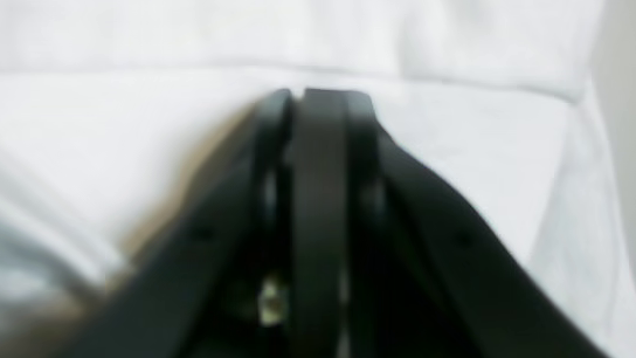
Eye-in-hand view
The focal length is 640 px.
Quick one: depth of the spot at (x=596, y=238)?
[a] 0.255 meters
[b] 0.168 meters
b
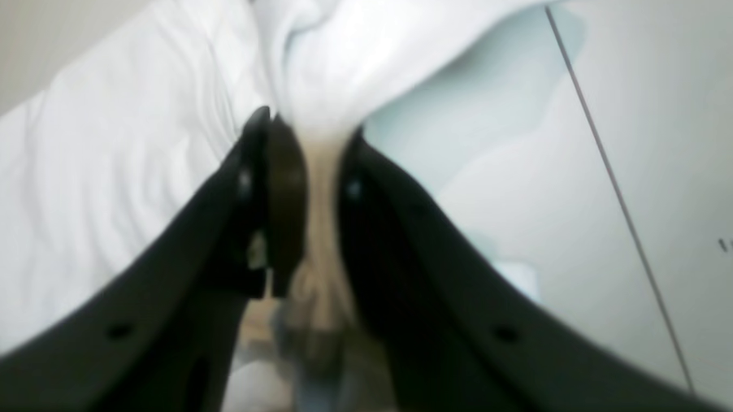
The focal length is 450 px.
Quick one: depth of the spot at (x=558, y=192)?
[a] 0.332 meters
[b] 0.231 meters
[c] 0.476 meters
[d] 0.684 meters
b
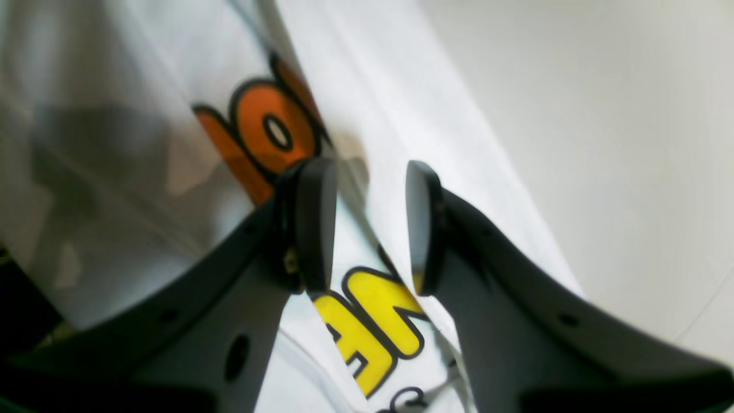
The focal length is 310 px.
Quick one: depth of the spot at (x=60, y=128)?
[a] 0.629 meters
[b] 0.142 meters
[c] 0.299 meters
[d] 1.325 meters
b
